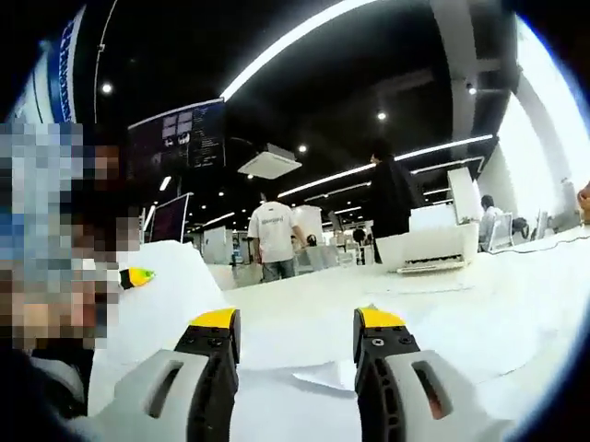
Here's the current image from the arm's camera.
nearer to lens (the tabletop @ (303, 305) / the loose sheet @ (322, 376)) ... the loose sheet
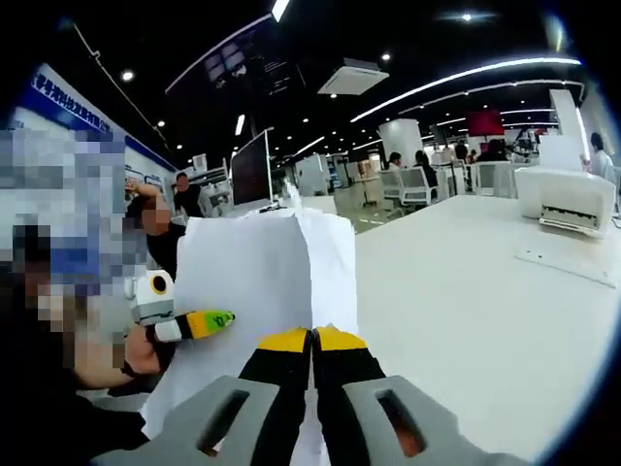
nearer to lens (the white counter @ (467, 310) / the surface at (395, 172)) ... the white counter @ (467, 310)
